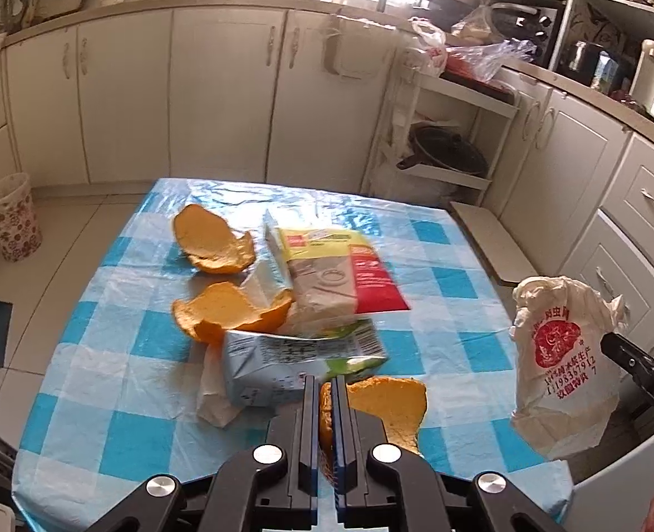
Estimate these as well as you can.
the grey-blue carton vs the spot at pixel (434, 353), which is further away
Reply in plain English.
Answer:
The spot at pixel (434, 353) lies farther out.
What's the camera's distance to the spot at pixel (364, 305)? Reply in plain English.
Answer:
28.1 centimeters from the camera.
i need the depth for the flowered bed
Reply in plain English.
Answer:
I can't find the flowered bed in this picture.
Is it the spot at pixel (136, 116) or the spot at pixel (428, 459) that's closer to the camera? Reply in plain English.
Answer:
Should be the spot at pixel (428, 459).
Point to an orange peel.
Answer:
(389, 403)
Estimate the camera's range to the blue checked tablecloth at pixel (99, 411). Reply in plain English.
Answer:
About 21.0 centimeters.
